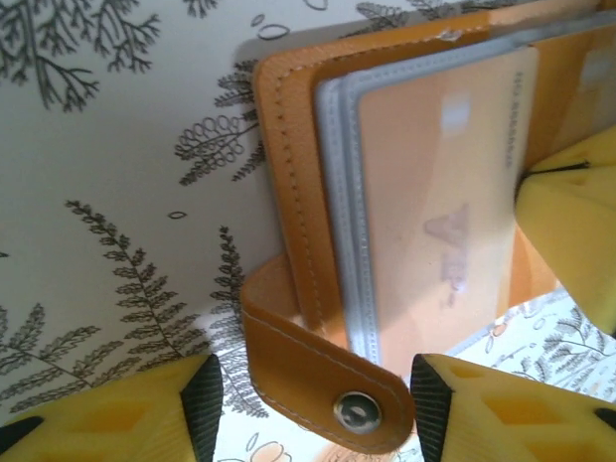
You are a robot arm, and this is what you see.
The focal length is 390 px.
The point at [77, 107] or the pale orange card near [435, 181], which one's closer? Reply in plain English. Of the pale orange card near [435, 181] and the point at [77, 107], the one in front from the camera's view is the point at [77, 107].
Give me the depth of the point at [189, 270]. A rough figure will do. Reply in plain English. The camera sees the point at [189, 270] at a depth of 8 centimetres.
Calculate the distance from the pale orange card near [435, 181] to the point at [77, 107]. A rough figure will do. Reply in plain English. The distance from the pale orange card near [435, 181] to the point at [77, 107] is 8 centimetres.
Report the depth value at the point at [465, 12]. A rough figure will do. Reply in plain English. The camera is separated from the point at [465, 12] by 9 centimetres.
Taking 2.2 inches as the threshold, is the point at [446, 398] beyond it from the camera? yep
